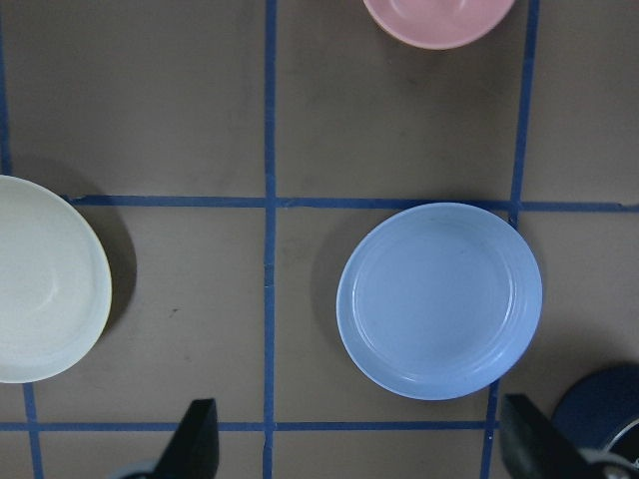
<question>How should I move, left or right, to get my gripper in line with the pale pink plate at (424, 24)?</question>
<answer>right</answer>
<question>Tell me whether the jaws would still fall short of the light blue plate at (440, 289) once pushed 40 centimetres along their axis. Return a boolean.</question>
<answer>false</answer>
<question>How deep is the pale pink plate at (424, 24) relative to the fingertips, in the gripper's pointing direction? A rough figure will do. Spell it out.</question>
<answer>twenty-seven centimetres</answer>
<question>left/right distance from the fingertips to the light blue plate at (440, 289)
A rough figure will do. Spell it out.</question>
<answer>eleven centimetres right</answer>
